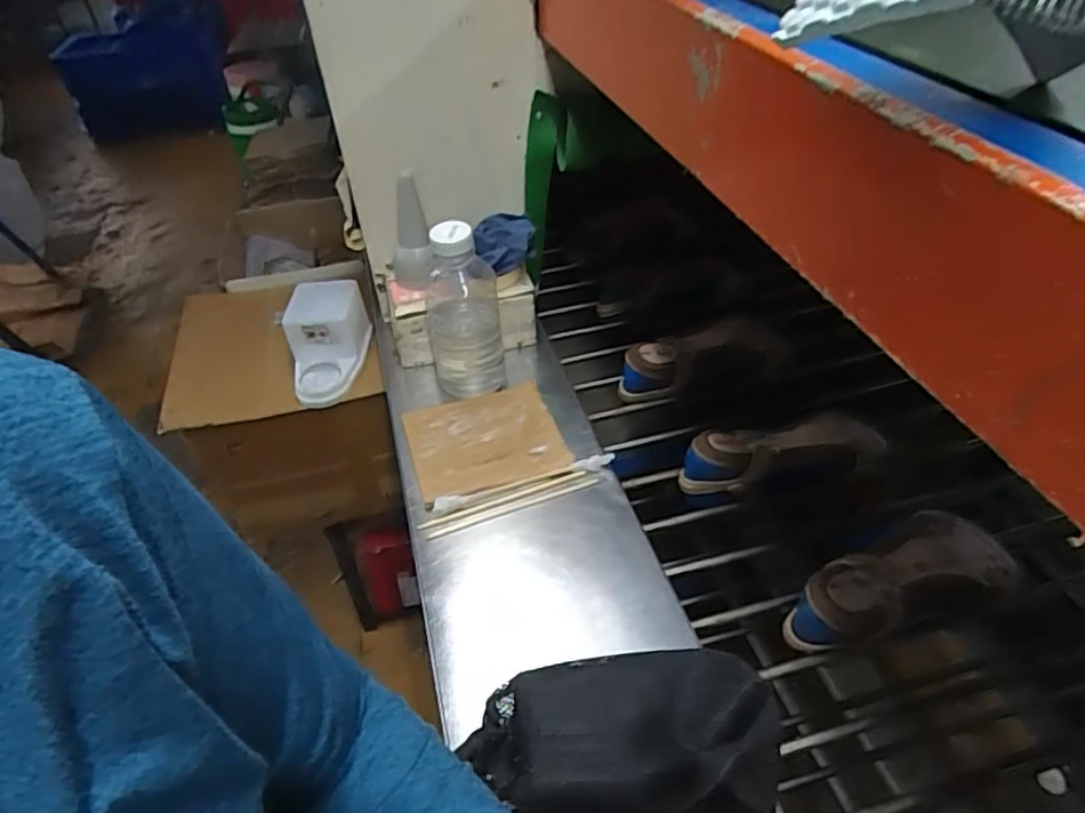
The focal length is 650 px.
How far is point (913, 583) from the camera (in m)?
0.612
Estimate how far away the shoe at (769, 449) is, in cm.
76.9
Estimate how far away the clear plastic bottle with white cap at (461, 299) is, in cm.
81.1
